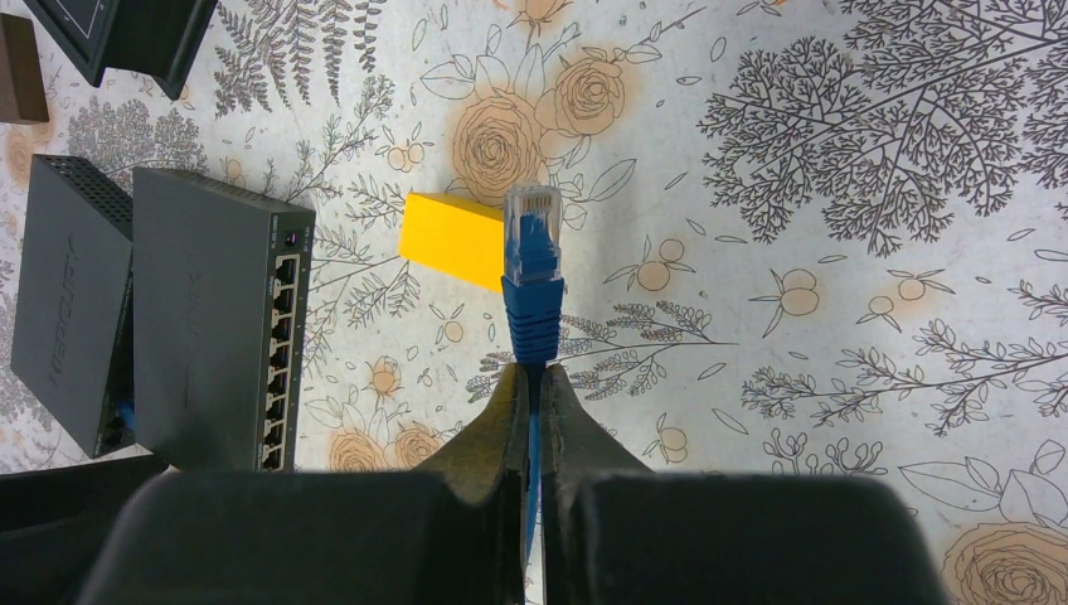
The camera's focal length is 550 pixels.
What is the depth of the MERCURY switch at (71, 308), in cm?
34.2
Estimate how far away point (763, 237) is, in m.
0.174
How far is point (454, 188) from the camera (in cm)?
22.0
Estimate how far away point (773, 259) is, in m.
0.174
